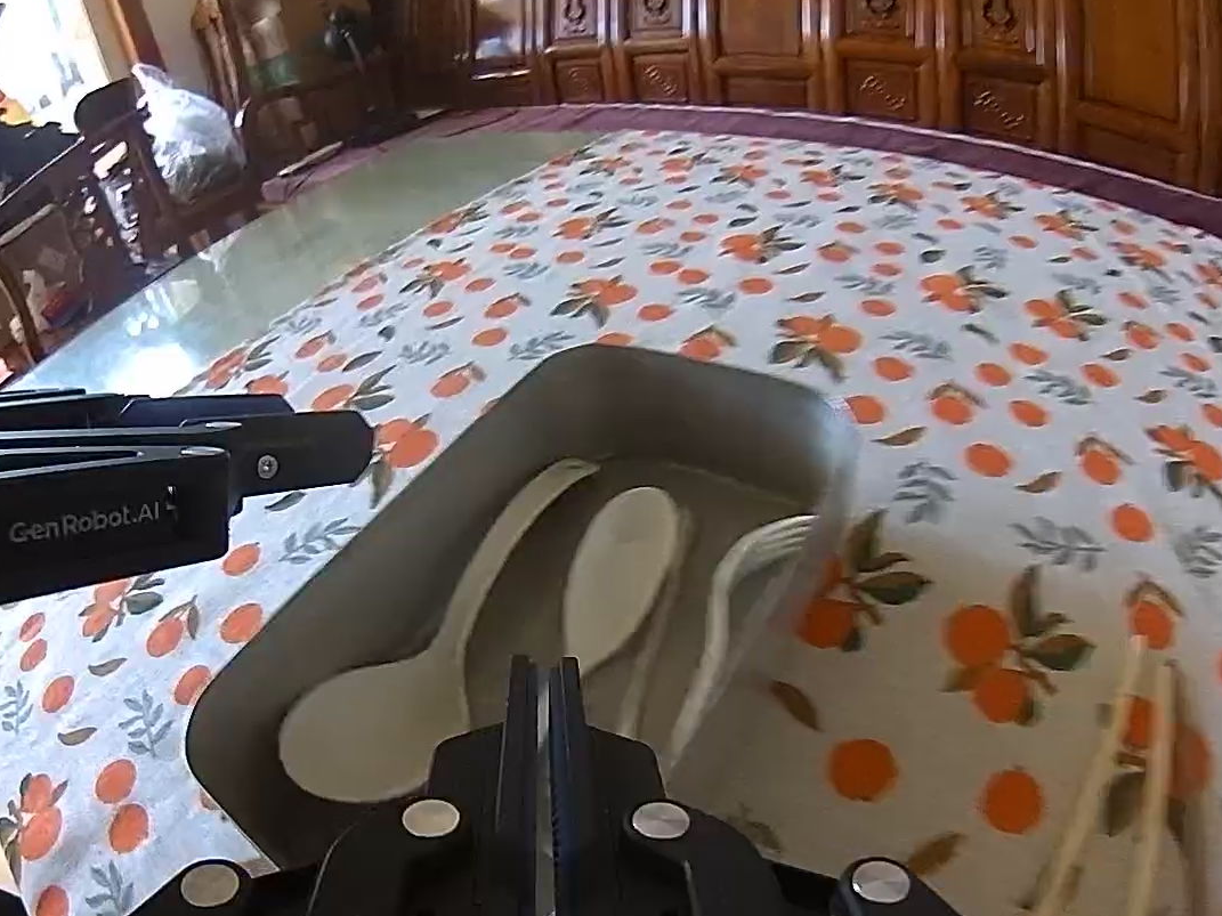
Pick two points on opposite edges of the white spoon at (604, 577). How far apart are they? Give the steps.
True size ≈ 3.2 cm
Endpoints: (572, 563), (656, 599)
Size in the image = √((656 - 572)² + (599 - 563)²) = 91 px
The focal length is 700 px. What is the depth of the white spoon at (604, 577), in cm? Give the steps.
Distance from the camera = focal length × true size / size in the image = 700 × 3.2 / 91 = 24.6 cm
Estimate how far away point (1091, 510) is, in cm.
21.7
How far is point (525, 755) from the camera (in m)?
0.096
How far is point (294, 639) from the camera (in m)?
0.201
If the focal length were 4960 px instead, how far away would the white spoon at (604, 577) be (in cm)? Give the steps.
Distance from the camera = focal length × true size / size in the image = 4960 × 3.2 / 91 = 174.4 cm
